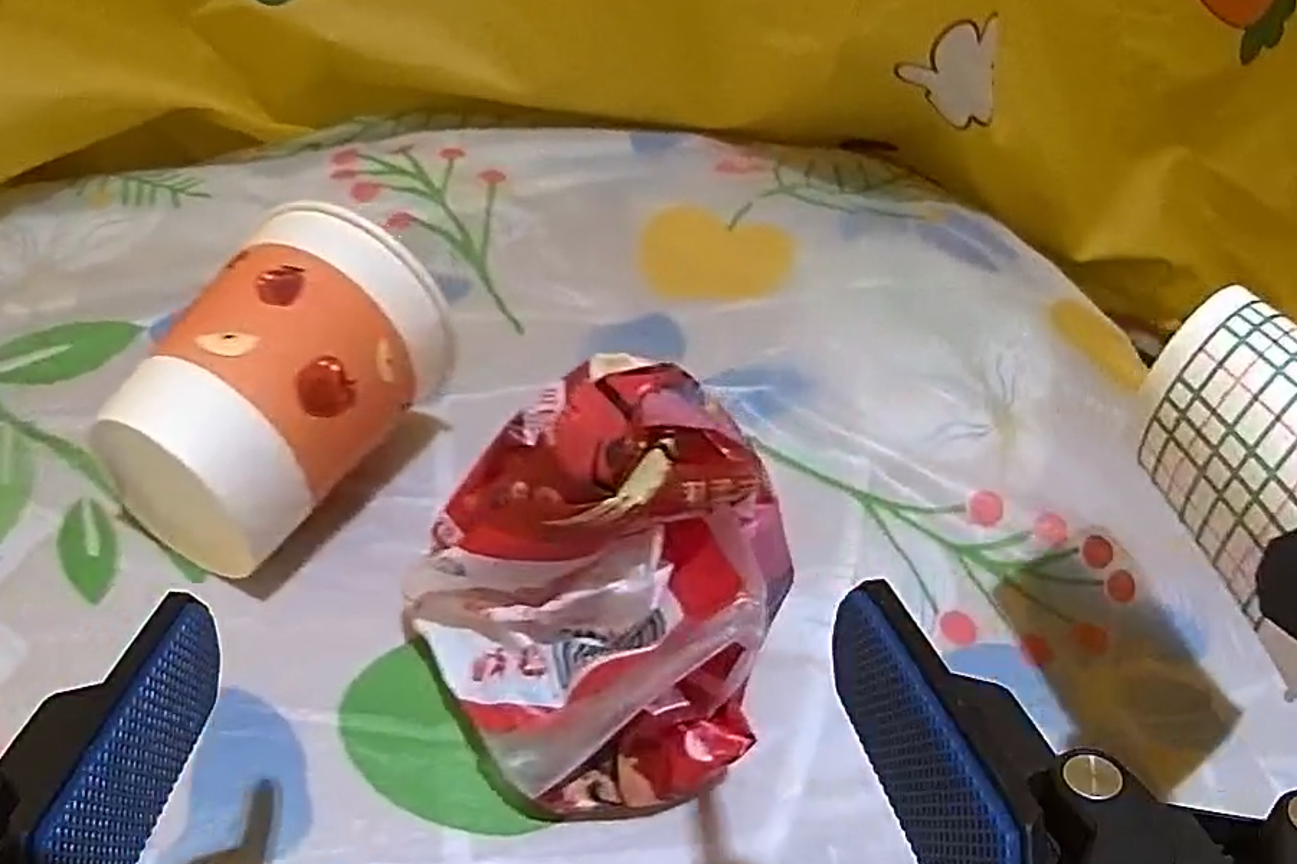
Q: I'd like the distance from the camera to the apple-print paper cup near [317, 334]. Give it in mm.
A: Around 203 mm.
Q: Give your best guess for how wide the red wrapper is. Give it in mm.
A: Around 79 mm.
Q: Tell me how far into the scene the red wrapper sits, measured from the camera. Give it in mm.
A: Around 165 mm.
